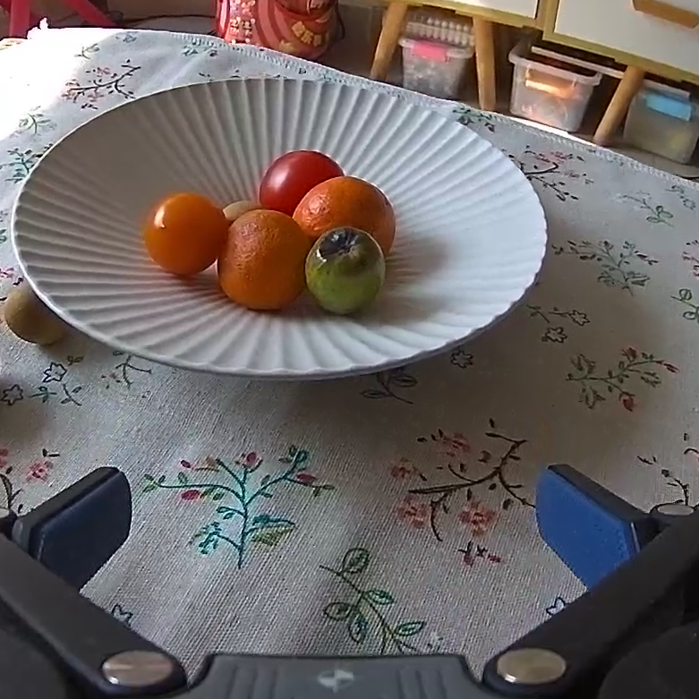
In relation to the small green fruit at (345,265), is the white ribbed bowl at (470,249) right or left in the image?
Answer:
right
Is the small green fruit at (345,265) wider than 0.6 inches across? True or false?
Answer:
true
